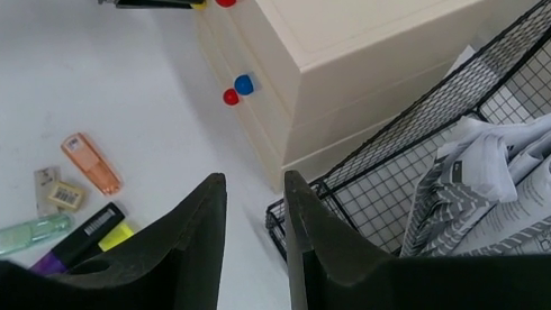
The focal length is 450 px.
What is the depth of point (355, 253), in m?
0.080
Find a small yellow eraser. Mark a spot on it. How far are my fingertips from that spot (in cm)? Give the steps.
Where the fingertips would meet: at (255, 182), depth ≈ 14.9 cm
Small yellow eraser: at (64, 194), depth ≈ 45.4 cm
Ahead = object depth − fingertip depth = 45.4 − 14.9 = 30.5 cm
Right of the fingertips ≈ -20.6 cm
Down from the fingertips ≈ 5.3 cm
Distance = √(ahead² + right² + down²) = √(30.5² + (-20.6)² + 5.3²) = 37.2 cm
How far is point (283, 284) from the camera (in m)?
0.444
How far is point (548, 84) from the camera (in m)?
0.515
